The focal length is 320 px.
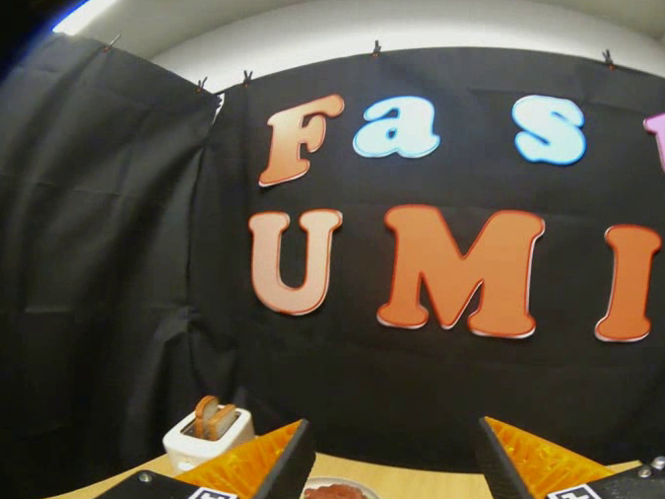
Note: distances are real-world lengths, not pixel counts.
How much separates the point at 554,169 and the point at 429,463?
836 mm

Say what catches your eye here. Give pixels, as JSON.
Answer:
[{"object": "toaster", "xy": [207, 436]}, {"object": "pale wall", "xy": [410, 21]}, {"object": "bright light strip", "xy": [88, 9]}]

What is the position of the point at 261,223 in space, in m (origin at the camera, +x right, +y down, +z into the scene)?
(-0.188, -0.081, 0.840)

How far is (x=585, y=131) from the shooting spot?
50.7 centimetres

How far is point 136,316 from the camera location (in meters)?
0.819

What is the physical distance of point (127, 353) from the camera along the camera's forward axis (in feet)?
2.535

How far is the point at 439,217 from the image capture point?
2.060 ft

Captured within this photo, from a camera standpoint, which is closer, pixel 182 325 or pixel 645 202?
pixel 645 202

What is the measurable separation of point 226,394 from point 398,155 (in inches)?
36.57

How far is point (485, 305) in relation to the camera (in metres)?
0.570

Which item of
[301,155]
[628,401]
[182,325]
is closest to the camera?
[628,401]

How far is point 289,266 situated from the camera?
0.793 m

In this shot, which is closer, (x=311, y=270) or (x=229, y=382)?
(x=311, y=270)

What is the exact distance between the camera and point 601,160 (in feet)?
1.603

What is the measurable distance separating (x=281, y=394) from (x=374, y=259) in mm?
496

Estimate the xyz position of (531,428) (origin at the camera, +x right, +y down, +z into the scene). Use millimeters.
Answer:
(416, 440, 495)

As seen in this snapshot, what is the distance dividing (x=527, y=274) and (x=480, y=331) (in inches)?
6.42

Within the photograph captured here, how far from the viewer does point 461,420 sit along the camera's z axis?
0.569m
